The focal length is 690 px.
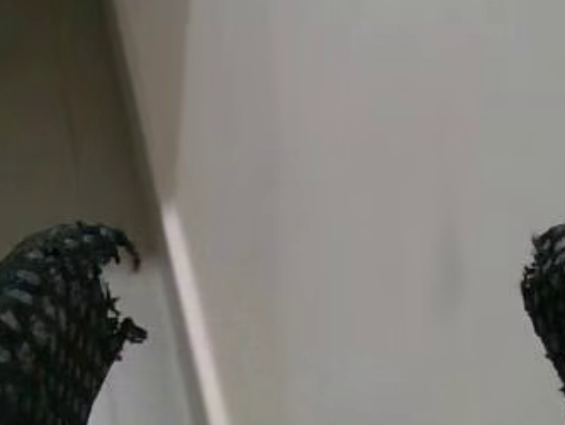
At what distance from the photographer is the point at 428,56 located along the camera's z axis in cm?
24.4

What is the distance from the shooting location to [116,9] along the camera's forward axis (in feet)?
2.909

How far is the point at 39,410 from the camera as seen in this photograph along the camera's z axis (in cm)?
6.9

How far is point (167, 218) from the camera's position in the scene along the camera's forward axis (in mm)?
771

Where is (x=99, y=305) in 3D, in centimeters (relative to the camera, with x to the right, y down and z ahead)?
(-2.4, 1.2, 8.9)

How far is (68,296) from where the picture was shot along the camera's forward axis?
8.0 cm

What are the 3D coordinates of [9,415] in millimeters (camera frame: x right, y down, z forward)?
(-26, 19, 64)

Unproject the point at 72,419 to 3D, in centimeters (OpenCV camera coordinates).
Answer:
(-2.4, 2.4, 7.8)

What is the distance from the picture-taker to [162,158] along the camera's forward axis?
765 millimetres

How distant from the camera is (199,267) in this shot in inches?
28.18

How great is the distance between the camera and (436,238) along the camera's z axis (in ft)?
0.837

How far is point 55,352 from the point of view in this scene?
74mm

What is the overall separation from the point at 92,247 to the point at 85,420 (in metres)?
0.022
